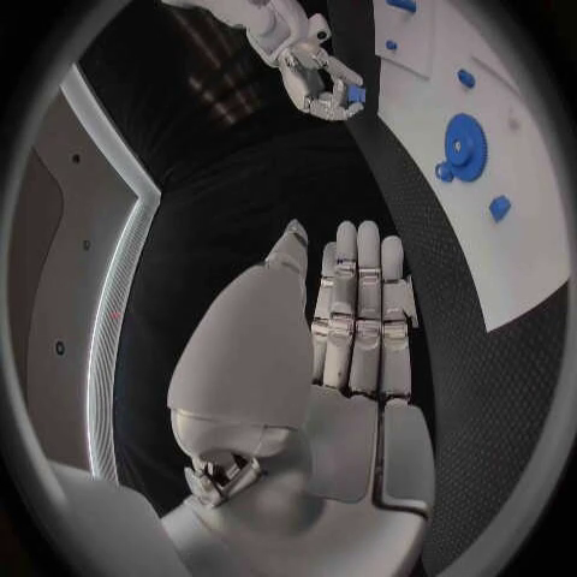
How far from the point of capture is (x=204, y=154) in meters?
1.180

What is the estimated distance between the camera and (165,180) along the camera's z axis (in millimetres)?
1292

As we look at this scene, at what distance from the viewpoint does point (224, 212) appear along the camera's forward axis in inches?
38.61

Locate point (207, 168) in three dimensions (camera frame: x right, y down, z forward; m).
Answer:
(-0.771, -0.879, 1.233)

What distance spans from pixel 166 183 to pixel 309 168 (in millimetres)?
1548

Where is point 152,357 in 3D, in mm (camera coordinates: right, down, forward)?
(-864, 345, 758)

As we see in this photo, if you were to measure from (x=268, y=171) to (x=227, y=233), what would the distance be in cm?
44.6

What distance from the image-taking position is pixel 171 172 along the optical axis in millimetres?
1238

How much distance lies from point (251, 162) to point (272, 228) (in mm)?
592

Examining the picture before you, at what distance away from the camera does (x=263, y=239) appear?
83.8 cm

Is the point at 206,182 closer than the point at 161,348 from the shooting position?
No

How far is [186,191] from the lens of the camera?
1.207 m

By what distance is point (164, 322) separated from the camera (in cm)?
82.1

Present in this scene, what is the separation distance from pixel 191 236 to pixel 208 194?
31.8 cm

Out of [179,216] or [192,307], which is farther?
[179,216]

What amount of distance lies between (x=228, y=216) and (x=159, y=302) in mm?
658

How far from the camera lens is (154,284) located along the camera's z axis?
0.942m

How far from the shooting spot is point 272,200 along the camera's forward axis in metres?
0.905

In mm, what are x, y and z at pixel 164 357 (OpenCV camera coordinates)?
(-742, 324, 748)

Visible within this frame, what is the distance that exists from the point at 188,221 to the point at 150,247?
469mm
